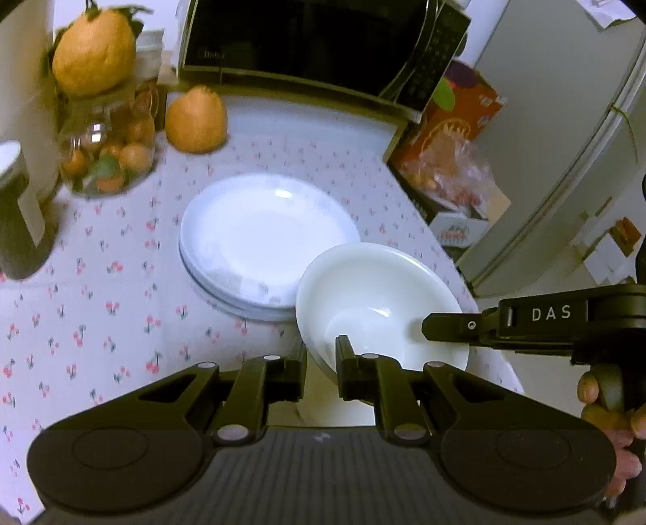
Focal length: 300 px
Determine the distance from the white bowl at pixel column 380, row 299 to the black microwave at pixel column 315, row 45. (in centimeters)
38.2 centimeters
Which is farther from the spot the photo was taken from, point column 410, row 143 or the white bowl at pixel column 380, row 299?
Point column 410, row 143
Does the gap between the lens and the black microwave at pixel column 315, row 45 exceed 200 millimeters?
Yes
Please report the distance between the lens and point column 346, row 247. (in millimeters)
197 millimeters
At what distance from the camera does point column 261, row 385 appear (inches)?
3.2 inches
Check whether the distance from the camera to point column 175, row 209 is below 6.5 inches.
No
